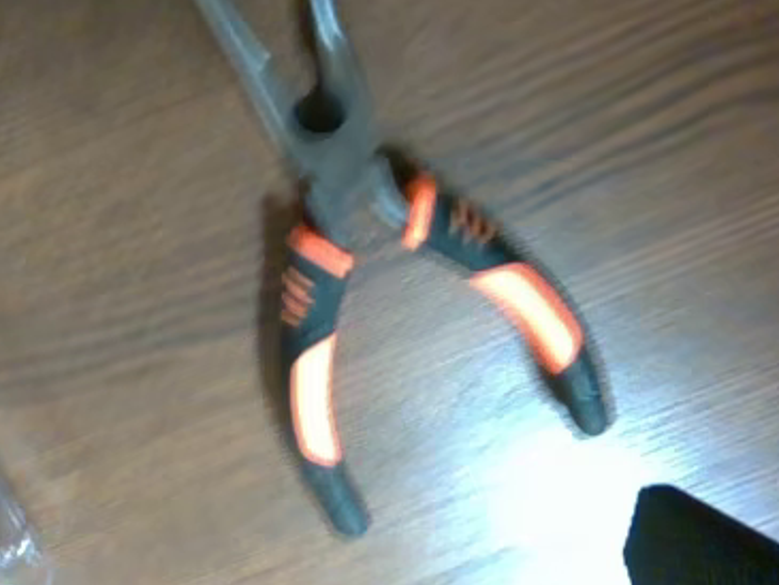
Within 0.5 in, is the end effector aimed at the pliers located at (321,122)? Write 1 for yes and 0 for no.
0
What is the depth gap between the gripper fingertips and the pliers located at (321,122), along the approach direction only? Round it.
4 in.
